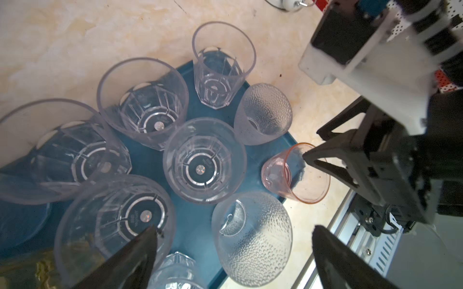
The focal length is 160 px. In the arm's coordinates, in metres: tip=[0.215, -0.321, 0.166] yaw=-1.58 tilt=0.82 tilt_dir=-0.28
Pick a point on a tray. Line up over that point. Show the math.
Tray: pixel (193, 242)
Spot straight below the gripper: (204, 213)
Offset right in the picture ≈ -0.014 m
Offset up in the picture ≈ -0.034 m
Picture right, in the arm's axes = (cos(yaw), sin(yaw)) = (cos(-1.58), sin(-1.58)) = (-0.009, -1.000)
Picture up, in the arm's axes = (-sin(yaw), cos(yaw)) = (1.000, -0.009)
Move = offset right × picture right + offset up × picture up = -0.014 × (-0.009, -1.000) + (-0.034) × (1.000, -0.009) = (-0.034, 0.014) m
Target = tip + move = (0.215, -0.321) + (-0.034, 0.014) = (0.181, -0.307) m
Length of the move = √((-0.034)² + 0.014²) = 0.037 m
Lined up already (within 0.02 m)? 0.037 ≥ 0.02, so no
